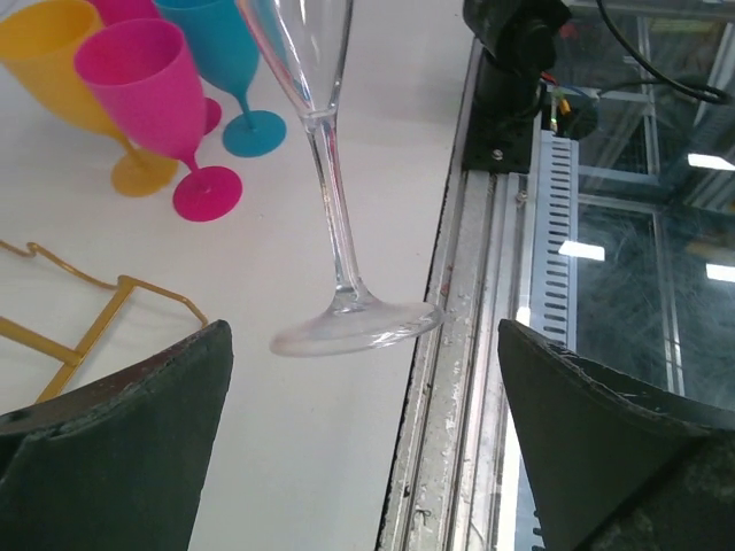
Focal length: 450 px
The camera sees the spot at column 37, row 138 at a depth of 53.3 cm.
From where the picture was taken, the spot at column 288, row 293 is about 41.2 cm away.
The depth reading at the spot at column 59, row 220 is 46.8 cm.
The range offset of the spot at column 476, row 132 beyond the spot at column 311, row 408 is 12.3 cm.
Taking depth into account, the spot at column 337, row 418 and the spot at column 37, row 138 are 50.1 cm apart.
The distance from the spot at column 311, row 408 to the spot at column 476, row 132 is 33.2 cm.
